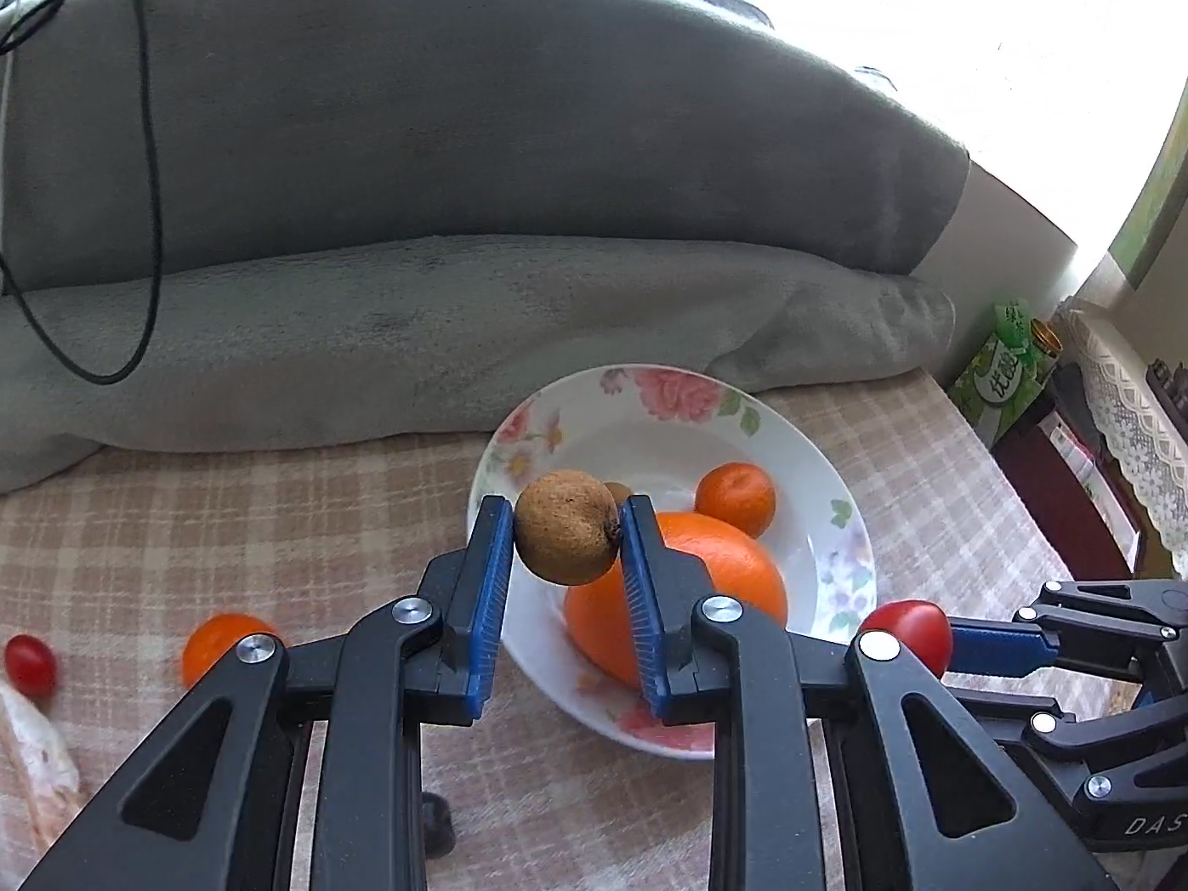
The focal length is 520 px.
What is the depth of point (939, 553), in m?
0.253
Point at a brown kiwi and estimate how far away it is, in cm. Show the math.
Position in the image: (566, 526)
Edges: (563, 586), (569, 469)
Apparent size = √((569 − 563)² + (586 − 469)²) = 117 px
Actual size ≈ 2.8 cm
Distance from the camera = focal length × actual size / apparent size = 520 × 2.8 / 117 = 12.4 cm
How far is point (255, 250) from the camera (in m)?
0.191
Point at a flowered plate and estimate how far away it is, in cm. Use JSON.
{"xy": [832, 484], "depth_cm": 23.0}
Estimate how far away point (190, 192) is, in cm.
16.0
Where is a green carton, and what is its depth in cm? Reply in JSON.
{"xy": [1003, 373], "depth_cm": 54.9}
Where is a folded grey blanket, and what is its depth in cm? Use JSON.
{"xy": [407, 314], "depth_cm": 20.2}
